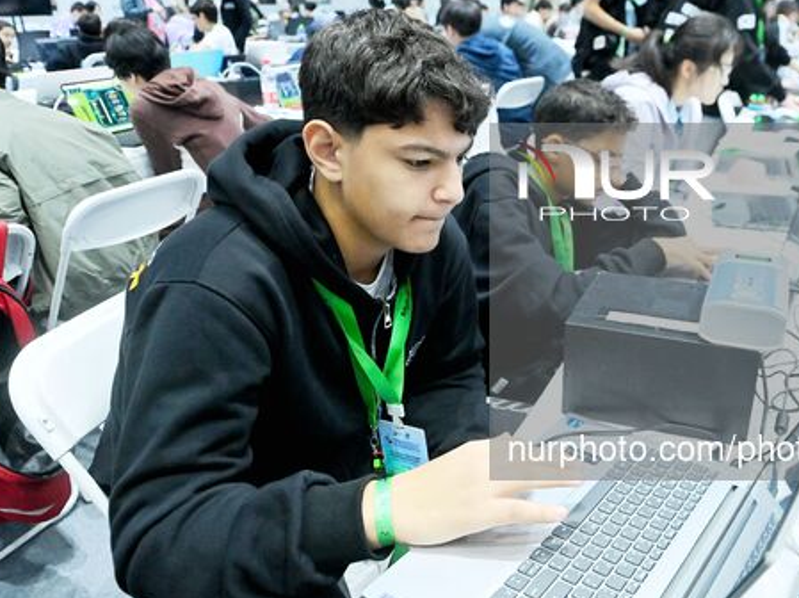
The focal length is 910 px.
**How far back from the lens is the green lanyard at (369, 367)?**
Estimated at 109.4 centimeters.

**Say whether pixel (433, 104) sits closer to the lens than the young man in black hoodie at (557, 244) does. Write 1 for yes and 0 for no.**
1

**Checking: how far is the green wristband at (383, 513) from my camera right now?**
Estimated at 87.1 centimeters.

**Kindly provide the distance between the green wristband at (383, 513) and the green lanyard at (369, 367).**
I get 25.9 centimeters.

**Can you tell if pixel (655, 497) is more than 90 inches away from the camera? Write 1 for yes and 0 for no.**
0

